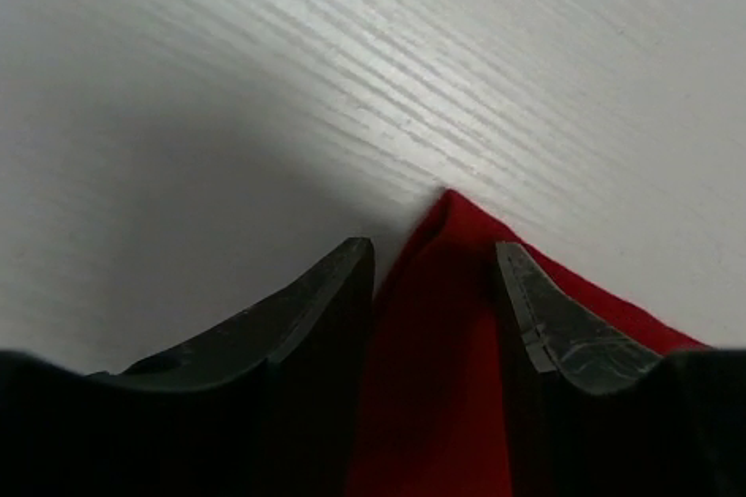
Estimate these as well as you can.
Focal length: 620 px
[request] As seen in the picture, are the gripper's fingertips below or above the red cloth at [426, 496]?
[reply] above
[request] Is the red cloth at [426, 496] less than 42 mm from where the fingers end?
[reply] nope
